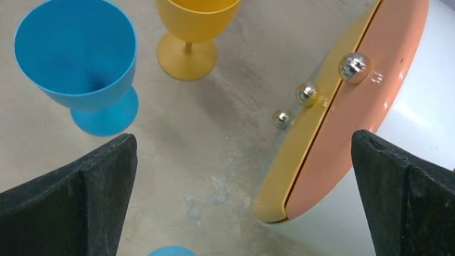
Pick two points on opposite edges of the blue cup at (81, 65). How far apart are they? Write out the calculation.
Real size: about 8.2 cm
Edges: (51, 98), (128, 17)
Size in pixels = sqrt((128 - 51)^2 + (98 - 17)^2) = 112 px
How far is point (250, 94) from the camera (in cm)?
46.5
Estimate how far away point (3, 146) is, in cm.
38.2
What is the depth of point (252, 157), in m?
0.44
